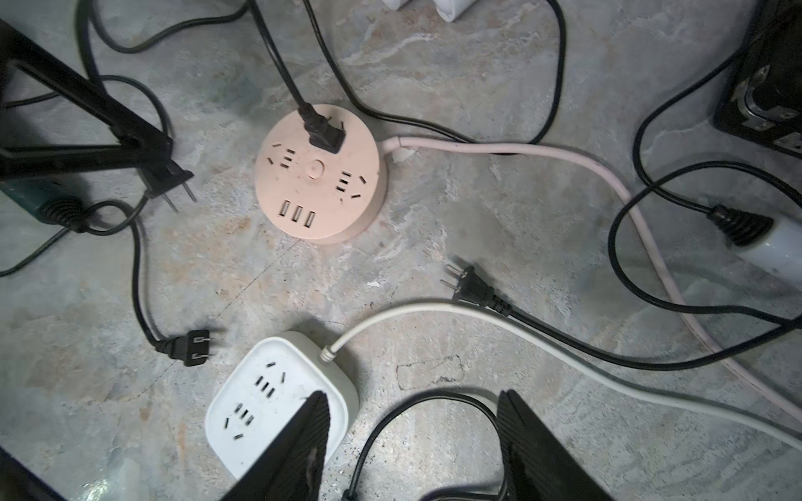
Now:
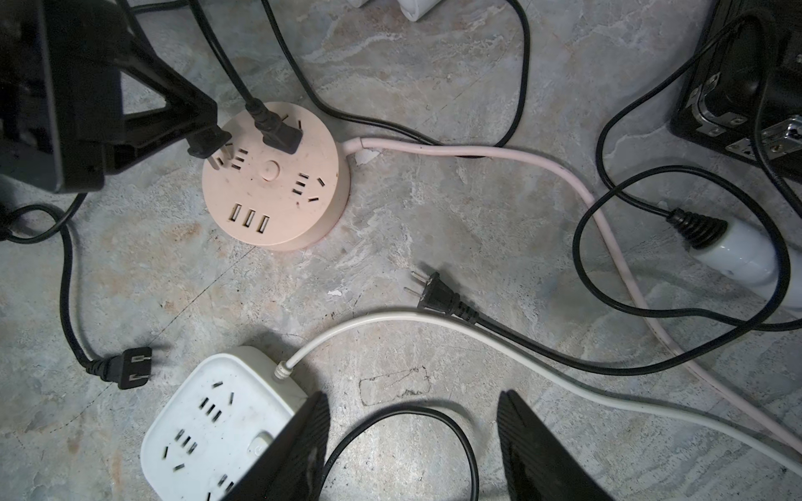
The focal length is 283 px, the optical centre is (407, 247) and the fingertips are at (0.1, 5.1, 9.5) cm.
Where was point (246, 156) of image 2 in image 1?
[293, 155]
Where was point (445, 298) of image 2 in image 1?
[479, 291]
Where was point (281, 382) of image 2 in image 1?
[326, 365]
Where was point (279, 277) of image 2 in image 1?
[322, 268]
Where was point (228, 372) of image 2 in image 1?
[280, 354]
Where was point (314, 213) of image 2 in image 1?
[356, 209]
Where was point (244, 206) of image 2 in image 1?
[292, 202]
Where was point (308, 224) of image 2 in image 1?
[351, 220]
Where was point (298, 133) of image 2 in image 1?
[341, 134]
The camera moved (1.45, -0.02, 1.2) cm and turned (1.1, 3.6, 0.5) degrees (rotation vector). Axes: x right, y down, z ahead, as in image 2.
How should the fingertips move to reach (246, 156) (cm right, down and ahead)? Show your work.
Same point in image 1: (293, 155)
Lens distortion: small
With the camera's turn undone = (293, 155) rotated by (-1.1, -3.6, -0.5) degrees = (272, 160)
Shift in x = 272 - 246 = 26 px
Pixels from centre = 272 - 407 = -135 px
Depth = (focal length * move right - pixels from centre * move ahead) / shift = (283 * 1.45 - (-135) * 1.2) / 26 = (410.35 - (-162)) / 26 = 572.35 / 26 = 22.0 cm
Right of the camera: about -12.6 cm
Down from the camera: about -6.7 cm
Offset = (right, down, depth) - fingertips = (-12.6, -6.7, 22.0) - (0.1, 5.1, 9.5) = (-12.7, -11.8, 12.5) cm
Between the fingers? no
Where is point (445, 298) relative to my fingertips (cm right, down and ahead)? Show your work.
Same point in image 1: (479, 291)
Lens distortion: small
With the camera's turn undone = (479, 291) rotated by (-1.1, -3.6, -0.5) degrees = (461, 295)
Shift in x = 461 - 445 = 16 px
Pixels from centre = 461 - 407 = 54 px
Depth = (focal length * move right - pixels from centre * move ahead) / shift = (283 * 1.45 - 54 * 1.2) / 16 = (410.35 - 64.8) / 16 = 345.55 / 16 = 21.6 cm
Right of the camera: about 2.9 cm
Down from the camera: about 3.6 cm
Offset = (right, down, depth) - fingertips = (2.9, 3.6, 21.6) - (0.1, 5.1, 9.5) = (2.8, -1.5, 12.1) cm
Between the fingers? no
